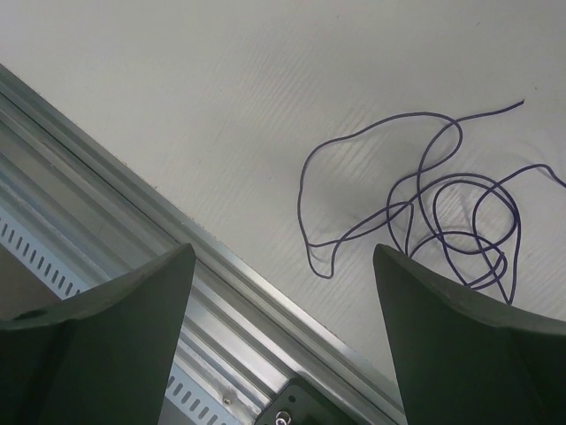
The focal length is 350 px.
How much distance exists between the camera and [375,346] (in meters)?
0.267

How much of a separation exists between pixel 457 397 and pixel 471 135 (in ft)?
0.639

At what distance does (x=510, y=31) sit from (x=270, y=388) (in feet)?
1.042

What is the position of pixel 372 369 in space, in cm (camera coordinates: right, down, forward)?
(7.0, 12.0, 27.1)

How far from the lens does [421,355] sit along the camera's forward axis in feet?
0.325

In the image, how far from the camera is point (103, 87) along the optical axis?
304 millimetres

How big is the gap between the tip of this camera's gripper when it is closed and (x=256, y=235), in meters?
0.134

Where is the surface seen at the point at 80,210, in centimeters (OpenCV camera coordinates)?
(-19.7, -0.7, 33.1)

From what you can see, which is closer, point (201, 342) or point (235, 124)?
point (235, 124)

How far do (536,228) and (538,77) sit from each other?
3.74 inches

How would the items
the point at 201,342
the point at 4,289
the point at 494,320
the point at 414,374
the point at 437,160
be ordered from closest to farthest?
the point at 494,320, the point at 414,374, the point at 437,160, the point at 201,342, the point at 4,289

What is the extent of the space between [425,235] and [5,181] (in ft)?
1.335

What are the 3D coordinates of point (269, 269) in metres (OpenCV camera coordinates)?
(-0.012, 0.043, 0.283)

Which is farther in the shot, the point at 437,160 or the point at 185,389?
the point at 185,389

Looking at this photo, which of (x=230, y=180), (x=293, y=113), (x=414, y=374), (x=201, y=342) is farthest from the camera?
(x=201, y=342)

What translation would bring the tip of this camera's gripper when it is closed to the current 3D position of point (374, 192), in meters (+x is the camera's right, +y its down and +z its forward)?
(0.067, -0.035, 0.100)

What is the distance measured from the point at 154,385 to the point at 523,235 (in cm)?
23.5

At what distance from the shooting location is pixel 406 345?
11.1 cm

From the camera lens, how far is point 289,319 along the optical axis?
28.5cm

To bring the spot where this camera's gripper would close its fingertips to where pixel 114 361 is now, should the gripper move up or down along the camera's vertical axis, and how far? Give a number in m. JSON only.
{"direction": "down", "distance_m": 0.018}

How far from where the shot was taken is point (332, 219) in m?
0.261

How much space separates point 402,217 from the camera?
0.809ft

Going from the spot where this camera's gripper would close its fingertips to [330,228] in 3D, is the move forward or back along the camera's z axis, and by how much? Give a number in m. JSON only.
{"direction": "forward", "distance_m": 0.114}

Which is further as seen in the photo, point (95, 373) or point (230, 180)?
point (230, 180)

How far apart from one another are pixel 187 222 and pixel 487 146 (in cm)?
23.5

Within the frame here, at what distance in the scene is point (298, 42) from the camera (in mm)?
249

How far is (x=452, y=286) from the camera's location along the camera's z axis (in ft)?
0.320
